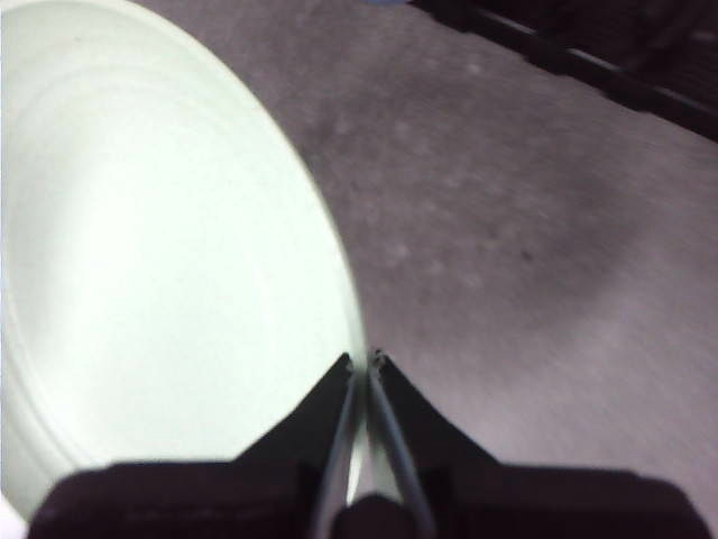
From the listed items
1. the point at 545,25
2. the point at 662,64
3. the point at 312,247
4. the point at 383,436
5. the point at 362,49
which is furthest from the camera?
the point at 362,49

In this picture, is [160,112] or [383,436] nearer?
[383,436]

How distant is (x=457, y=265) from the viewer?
0.312 meters

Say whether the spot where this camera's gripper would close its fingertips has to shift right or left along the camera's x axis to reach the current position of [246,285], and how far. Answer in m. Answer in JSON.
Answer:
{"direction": "left", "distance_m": 0.037}

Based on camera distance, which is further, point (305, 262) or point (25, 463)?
point (25, 463)

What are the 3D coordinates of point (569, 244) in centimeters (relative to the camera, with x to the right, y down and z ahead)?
(11.7, -1.4, 29.4)

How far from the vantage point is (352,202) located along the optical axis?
1.086 feet

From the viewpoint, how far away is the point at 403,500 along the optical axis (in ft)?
0.277

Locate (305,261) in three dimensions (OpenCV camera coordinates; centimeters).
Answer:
(-1.8, -0.2, 14.2)

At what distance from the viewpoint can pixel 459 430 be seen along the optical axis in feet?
0.305

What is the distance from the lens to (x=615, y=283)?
0.287m

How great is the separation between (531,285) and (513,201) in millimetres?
51

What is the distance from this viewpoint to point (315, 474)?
0.238 ft

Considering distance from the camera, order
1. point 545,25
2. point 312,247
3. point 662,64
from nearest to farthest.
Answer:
point 312,247
point 662,64
point 545,25

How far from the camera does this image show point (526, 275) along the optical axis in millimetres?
301

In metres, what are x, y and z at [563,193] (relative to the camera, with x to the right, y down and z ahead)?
(0.114, -0.043, 0.296)

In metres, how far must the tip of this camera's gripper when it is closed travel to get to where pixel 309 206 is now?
0.045

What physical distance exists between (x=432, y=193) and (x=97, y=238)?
7.89 inches

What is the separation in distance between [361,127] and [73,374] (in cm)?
22.0

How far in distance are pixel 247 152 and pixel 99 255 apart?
0.073 m

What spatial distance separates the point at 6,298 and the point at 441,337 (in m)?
0.222

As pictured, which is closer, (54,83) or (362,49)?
(54,83)

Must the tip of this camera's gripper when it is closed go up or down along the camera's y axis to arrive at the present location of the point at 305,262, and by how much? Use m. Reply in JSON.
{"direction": "up", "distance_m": 0.028}

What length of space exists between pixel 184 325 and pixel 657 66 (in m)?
0.262

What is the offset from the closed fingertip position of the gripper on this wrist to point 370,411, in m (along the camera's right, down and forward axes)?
(0.001, 0.006, -0.022)

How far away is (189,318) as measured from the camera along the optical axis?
16.5cm

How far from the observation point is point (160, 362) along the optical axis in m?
0.173
